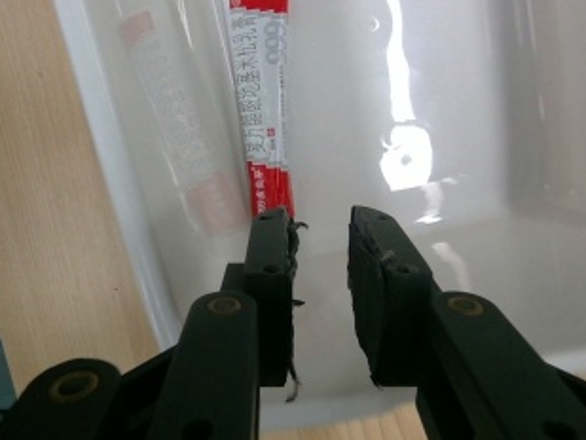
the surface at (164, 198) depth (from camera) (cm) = 22.5
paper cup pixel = No paper cup visible
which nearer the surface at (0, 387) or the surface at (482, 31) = surface at (482, 31)
